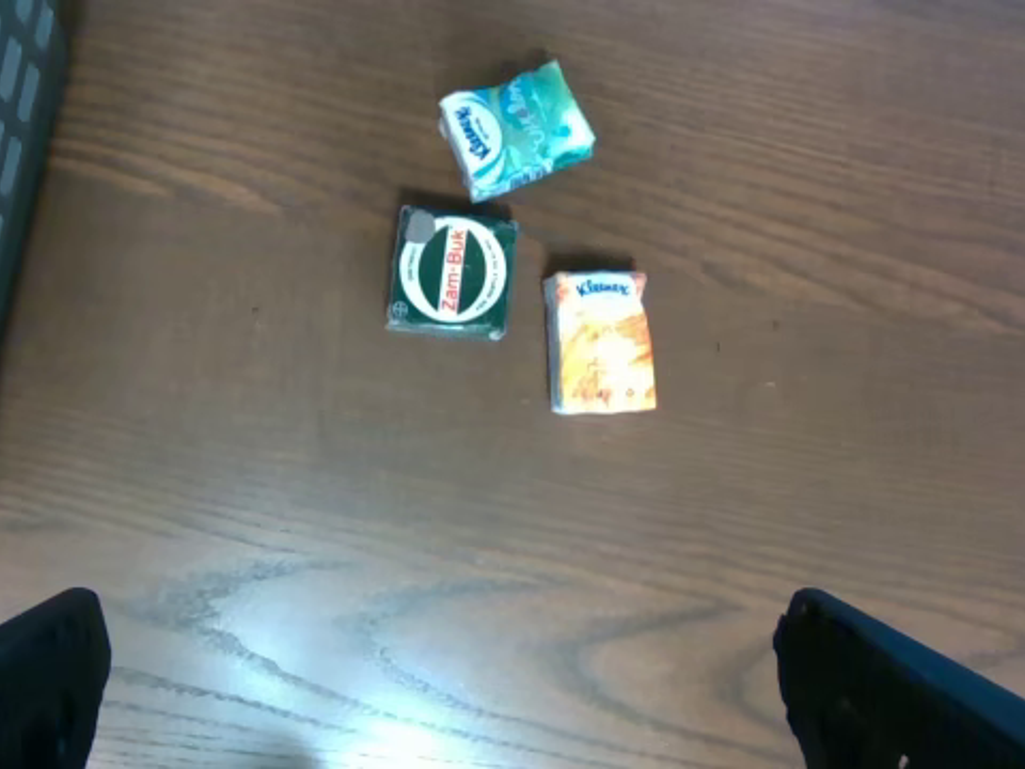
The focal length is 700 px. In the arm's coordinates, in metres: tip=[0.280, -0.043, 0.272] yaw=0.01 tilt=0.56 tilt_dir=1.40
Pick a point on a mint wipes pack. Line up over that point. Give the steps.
Mint wipes pack: pixel (513, 127)
Where the gripper would land: (375, 497)
Offset right in the picture ≈ 0.066 m
Offset up in the picture ≈ 0.192 m
Picture right, in the arm's axes = (cos(yaw), sin(yaw)) = (cos(0.01), sin(0.01)) = (1.000, 0.010)
Picture up, in the arm's axes = (-sin(yaw), cos(yaw)) = (-0.010, 1.000)
Move = offset right · picture right + offset up · picture up = 0.066 · (1.000, 0.010) + 0.192 · (-0.010, 1.000) = (0.064, 0.193) m
Goal = tip + move = (0.280, -0.043) + (0.064, 0.193) = (0.344, 0.150) m
Distance to move = √(0.064² + 0.193²) = 0.203 m
Lined up before the move (within 0.02 m)? 0.203 ≥ 0.02, so no
